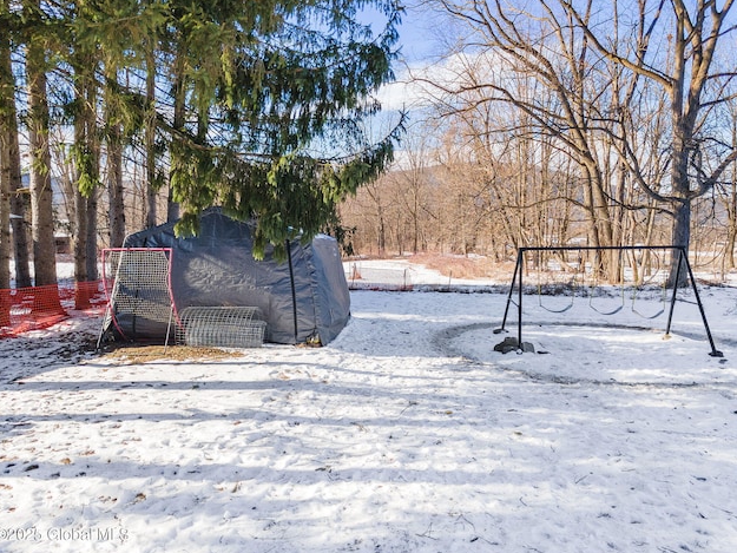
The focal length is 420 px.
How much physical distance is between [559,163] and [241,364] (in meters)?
22.9

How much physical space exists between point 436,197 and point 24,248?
3340 centimetres

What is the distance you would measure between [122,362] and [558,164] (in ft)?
78.0

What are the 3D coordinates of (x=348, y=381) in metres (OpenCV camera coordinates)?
(-0.25, 1.34, 5.31)

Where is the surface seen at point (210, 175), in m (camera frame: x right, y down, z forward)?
(-1.63, -1.05, 4.30)

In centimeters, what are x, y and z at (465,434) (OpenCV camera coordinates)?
(87, 142, 373)

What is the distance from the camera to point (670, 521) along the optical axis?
251 cm

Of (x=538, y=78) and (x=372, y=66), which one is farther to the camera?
(x=538, y=78)

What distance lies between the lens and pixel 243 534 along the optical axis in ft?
7.78

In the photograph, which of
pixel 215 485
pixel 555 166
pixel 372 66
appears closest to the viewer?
pixel 215 485

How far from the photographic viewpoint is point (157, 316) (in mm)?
7018

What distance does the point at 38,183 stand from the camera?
8.16m

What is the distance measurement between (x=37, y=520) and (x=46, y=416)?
6.03 ft

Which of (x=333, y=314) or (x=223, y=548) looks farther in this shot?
(x=333, y=314)

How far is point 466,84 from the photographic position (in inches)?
619

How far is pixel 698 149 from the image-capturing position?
12.3 meters

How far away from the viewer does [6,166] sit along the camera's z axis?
7.31 meters

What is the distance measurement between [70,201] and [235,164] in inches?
716

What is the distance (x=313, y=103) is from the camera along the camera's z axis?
4699 mm

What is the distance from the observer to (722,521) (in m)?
2.49

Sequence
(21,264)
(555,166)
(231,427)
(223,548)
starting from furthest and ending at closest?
1. (555,166)
2. (21,264)
3. (231,427)
4. (223,548)

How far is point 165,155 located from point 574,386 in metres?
5.72

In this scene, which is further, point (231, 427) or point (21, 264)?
point (21, 264)
